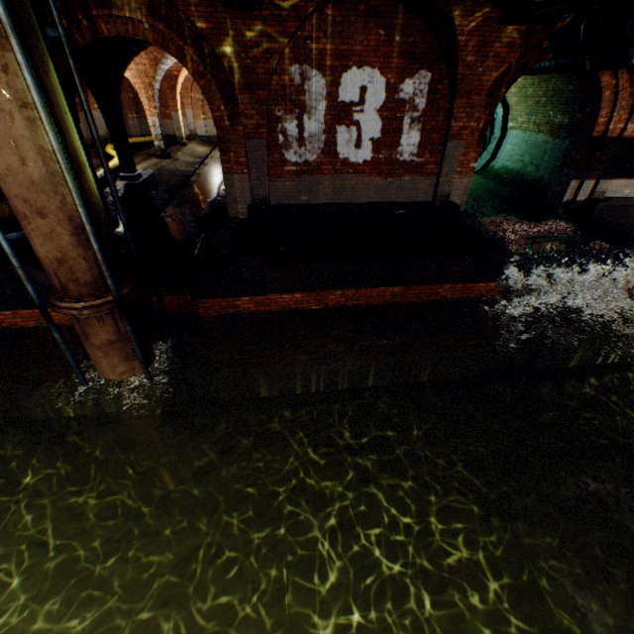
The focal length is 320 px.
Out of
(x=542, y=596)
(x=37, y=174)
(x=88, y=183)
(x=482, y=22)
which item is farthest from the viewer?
(x=542, y=596)

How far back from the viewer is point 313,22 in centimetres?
654

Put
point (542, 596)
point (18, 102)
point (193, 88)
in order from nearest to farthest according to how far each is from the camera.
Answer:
1. point (18, 102)
2. point (542, 596)
3. point (193, 88)

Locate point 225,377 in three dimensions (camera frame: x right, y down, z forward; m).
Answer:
(-2.54, 1.69, 8.77)

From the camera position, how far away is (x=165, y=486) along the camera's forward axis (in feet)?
26.1

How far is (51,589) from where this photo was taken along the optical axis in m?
6.43

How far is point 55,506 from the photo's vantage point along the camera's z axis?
24.9ft

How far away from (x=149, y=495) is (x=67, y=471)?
7.56 ft

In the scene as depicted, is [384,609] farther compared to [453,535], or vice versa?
[453,535]

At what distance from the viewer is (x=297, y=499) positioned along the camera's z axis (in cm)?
795

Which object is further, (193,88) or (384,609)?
(193,88)

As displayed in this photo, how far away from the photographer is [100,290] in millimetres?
4820

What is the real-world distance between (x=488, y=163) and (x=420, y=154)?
756cm

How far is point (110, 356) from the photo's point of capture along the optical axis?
5.43 metres

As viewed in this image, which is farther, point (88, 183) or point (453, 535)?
point (453, 535)

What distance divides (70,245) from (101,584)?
23.2ft

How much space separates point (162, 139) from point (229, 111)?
11.3 m

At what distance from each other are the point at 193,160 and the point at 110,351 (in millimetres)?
15903

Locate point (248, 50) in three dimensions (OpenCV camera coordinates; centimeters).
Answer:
(-134, -518, 615)

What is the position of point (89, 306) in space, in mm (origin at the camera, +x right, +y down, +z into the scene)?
(-3398, -155, 4738)

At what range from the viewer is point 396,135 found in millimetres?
7965

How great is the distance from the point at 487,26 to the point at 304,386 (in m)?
9.16

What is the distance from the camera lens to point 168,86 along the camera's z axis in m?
18.3
